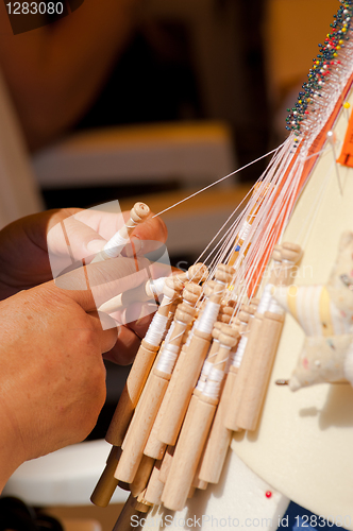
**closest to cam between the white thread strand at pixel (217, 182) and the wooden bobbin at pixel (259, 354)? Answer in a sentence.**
Depth-wise, of the white thread strand at pixel (217, 182) and the wooden bobbin at pixel (259, 354), the nearer is the wooden bobbin.

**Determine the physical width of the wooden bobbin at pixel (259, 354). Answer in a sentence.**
To fit around the wooden bobbin at pixel (259, 354), the fingers should spread 14 millimetres.

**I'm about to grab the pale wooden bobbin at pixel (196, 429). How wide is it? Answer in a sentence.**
The pale wooden bobbin at pixel (196, 429) is approximately 13 millimetres in width.

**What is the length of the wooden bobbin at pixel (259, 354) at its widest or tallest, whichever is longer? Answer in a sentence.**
At its longest, the wooden bobbin at pixel (259, 354) measures roughly 98 millimetres.

